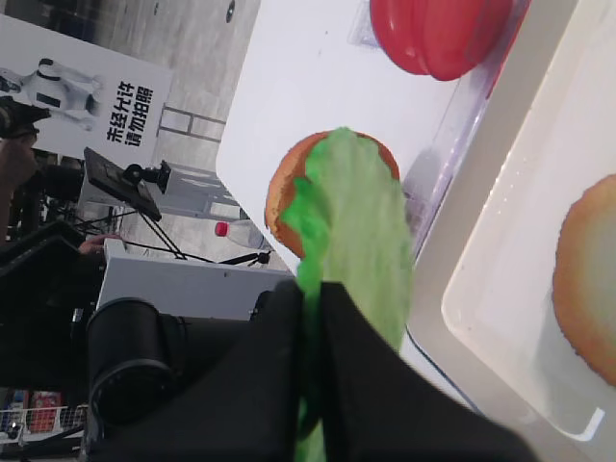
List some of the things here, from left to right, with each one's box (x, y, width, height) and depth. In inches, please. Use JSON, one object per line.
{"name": "white sign", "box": [0, 14, 172, 153], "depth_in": 91.3}
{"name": "black computer monitor", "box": [84, 147, 78, 74], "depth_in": 41.5}
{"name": "bread bun", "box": [265, 132, 134, 126], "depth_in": 11.3}
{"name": "beige plastic tray", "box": [409, 1, 207, 461], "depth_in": 10.6}
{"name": "bread bun", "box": [552, 175, 64, 211], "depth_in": 8.1}

